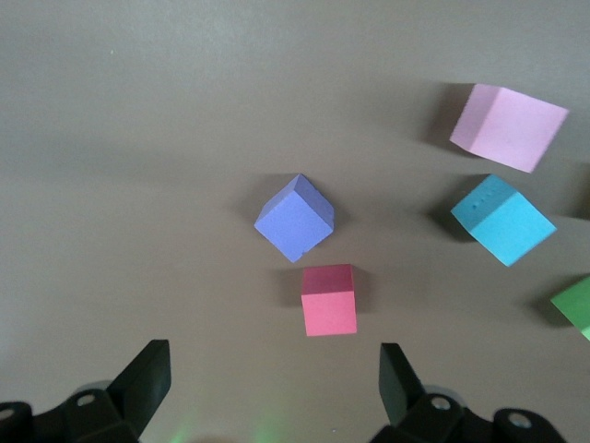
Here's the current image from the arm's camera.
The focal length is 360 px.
In the wrist camera's image, what's the vertical gap between the purple block seen at [507, 126] and the gripper's pointing direction? Answer in centimetres. Just the number. Count down as positive.
-13.6
From the wrist camera, does the pinkish-red block seen at [328, 285] show up left or right of the gripper?
right
Does reaching the purple block seen at [507, 126] mean moving the hand left or right?
right
How far should I advance the hand so its fingertips are level with the purple block seen at [507, 126]? Answer in centimetres. Just the number.
16.3
How far should the end effector advance along its axis to be level with the pinkish-red block seen at [328, 285]? Answer in centimetres. Just the number.
24.8
